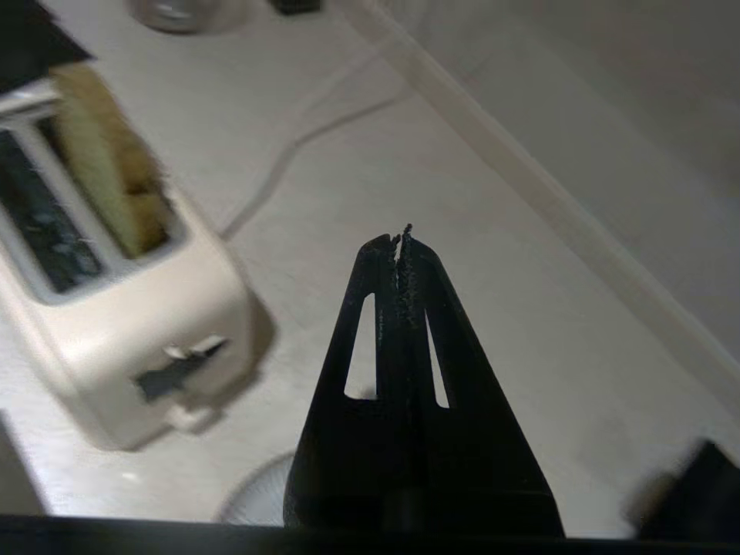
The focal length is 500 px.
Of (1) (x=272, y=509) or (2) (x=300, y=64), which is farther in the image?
(2) (x=300, y=64)

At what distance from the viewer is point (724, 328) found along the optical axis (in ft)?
1.850

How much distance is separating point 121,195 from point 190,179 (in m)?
0.280

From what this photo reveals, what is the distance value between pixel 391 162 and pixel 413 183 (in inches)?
1.62

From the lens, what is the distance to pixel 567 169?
62.3cm

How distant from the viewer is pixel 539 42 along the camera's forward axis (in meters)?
0.572

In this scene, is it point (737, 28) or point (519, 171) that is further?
point (519, 171)

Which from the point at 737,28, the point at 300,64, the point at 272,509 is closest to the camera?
the point at 272,509

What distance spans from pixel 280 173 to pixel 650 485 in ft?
1.677

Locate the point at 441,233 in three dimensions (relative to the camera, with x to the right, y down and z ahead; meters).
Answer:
(0.084, -0.052, 0.604)

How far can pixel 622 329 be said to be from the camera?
606mm

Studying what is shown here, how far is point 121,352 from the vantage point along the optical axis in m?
0.266

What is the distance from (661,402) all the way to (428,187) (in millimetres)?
362

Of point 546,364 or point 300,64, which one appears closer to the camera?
point 546,364

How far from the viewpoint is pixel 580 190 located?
62.3cm

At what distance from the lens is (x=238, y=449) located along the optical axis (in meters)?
0.385

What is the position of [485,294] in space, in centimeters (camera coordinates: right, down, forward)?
(12.9, 2.0, 57.5)

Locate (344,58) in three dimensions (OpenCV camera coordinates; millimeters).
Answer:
(-38, -320, 731)

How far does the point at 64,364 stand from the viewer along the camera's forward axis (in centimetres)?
25.3

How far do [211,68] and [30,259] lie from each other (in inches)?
17.86

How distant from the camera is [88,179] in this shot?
300mm

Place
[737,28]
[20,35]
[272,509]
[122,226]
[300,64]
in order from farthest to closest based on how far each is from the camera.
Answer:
[300,64] → [20,35] → [737,28] → [272,509] → [122,226]

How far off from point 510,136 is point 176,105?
1.391 feet
